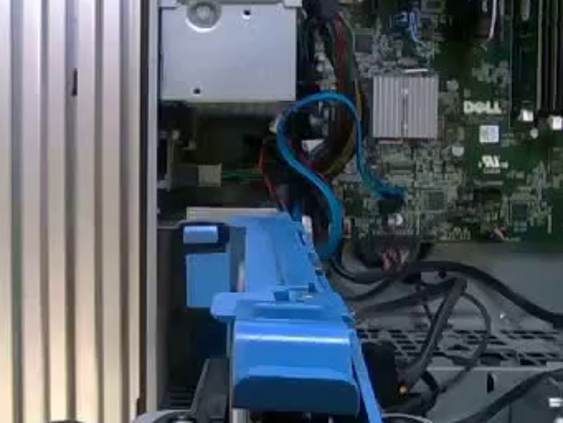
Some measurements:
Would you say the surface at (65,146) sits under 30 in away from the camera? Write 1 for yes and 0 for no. 1
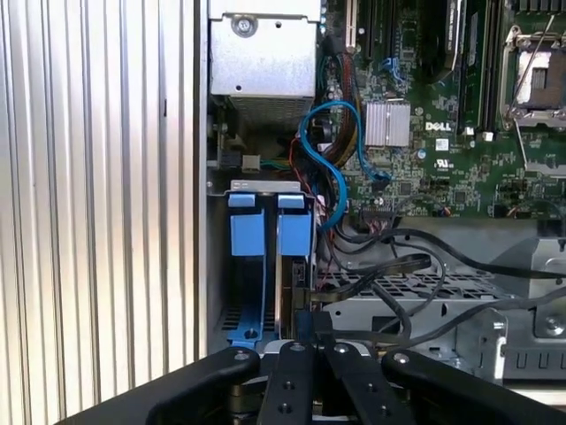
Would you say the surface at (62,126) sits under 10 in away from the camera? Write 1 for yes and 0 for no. 0
